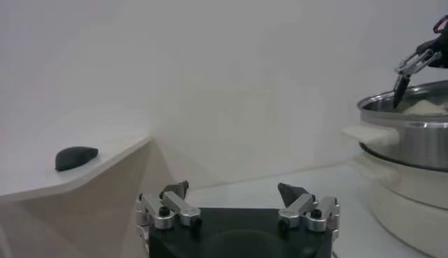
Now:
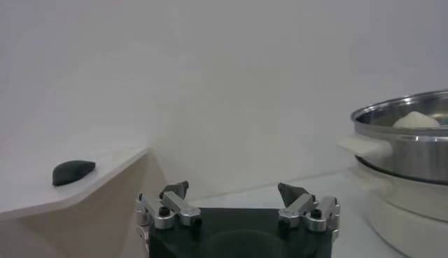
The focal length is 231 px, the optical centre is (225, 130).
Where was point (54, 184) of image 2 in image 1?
[57, 169]
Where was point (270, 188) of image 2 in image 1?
[275, 178]
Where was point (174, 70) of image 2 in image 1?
[177, 57]
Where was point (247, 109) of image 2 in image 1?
[250, 98]
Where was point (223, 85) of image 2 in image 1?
[227, 73]
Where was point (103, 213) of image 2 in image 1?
[106, 200]
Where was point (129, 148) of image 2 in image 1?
[132, 136]
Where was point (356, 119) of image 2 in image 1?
[363, 107]
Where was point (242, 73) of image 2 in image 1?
[246, 61]
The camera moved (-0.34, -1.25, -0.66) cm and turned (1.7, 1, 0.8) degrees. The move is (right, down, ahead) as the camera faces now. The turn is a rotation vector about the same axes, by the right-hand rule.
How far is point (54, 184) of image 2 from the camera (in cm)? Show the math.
Match in image 1: (57, 169)
Lens distortion: small
With the camera's turn undone = (57, 169) rotated by (-1.7, -1, -0.8) degrees = (50, 179)
Disparity in y = 179 − 184 = -5 px, too small to triangulate
Depth ≈ 51.8 cm
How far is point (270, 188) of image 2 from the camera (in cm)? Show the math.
Match in image 1: (275, 178)
Lens distortion: small
With the camera's turn undone = (275, 178) rotated by (-1.7, -1, -0.8) degrees = (272, 184)
Disparity in y = 184 − 188 = -4 px, too small to triangulate
Depth ≈ 70.1 cm
